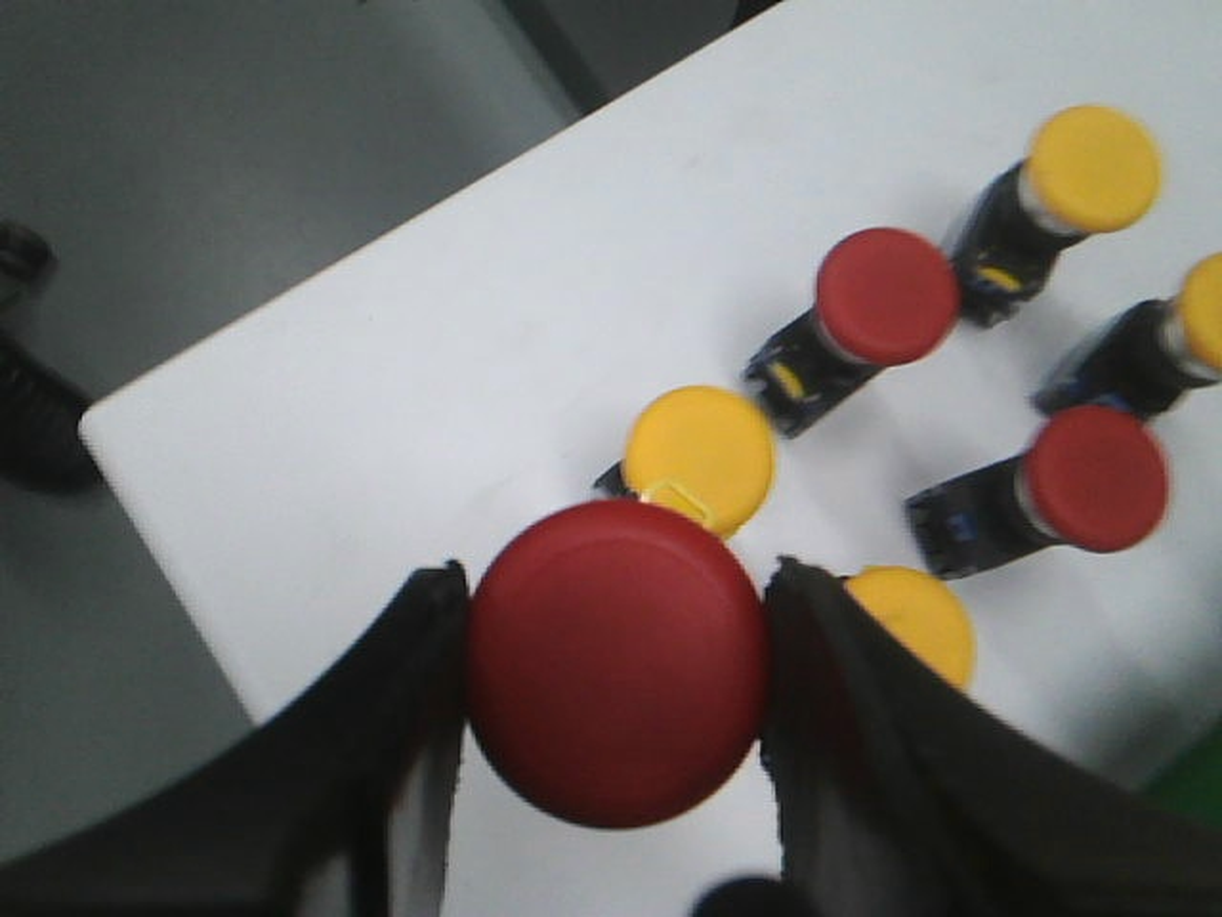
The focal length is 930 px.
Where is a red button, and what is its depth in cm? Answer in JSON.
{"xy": [617, 639], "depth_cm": 11.3}
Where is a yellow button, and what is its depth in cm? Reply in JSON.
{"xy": [697, 457], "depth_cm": 23.0}
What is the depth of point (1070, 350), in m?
0.33
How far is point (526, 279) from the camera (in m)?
0.32
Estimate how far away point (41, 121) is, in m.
1.15
